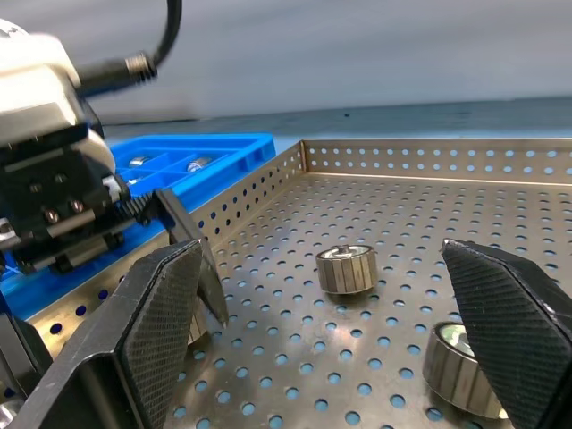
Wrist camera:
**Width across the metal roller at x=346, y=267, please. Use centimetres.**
About 3.4 cm.

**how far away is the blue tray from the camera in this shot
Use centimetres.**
About 32.9 cm.

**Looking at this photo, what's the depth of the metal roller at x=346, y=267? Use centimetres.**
About 20.1 cm.

